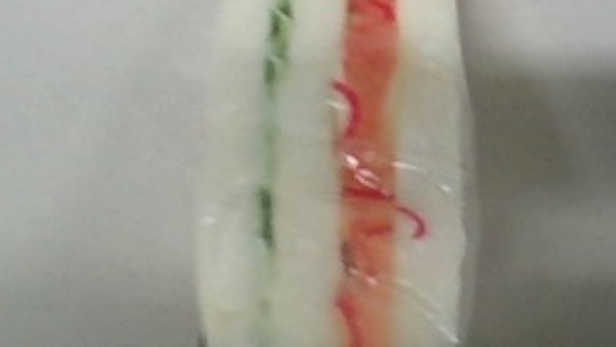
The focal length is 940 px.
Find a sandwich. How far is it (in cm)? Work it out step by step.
Pixel: (338, 246)
Endpoints: (196, 265), (470, 265)
Span in the image = 470 − 196 = 274 px
Physical span ≈ 4.9 cm
Distance = focal length × physical span ÷ span in the image = 940 × 4.9 ÷ 274 = 16.8 cm
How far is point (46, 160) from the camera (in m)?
0.242
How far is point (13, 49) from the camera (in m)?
0.237
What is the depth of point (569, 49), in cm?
22.2
